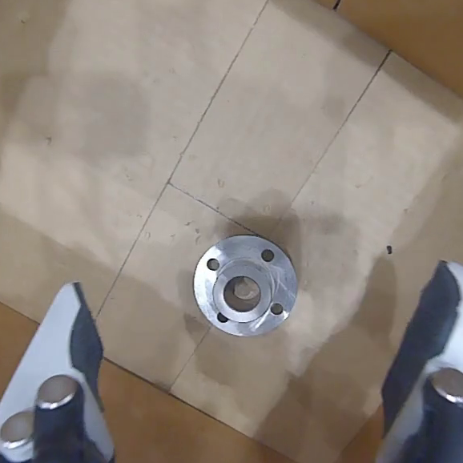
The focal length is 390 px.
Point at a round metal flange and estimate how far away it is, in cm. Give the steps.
Position in the image: (243, 281)
Edge pixels: (194, 285), (296, 285)
Span in the image = 296 - 194 = 102 px
Real span ~ 5.4 cm
Depth = focal length * real span / span in the image = 390 * 5.4 / 102 = 20.6 cm
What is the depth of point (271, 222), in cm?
20.3
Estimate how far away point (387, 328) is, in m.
0.216
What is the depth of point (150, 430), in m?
0.197
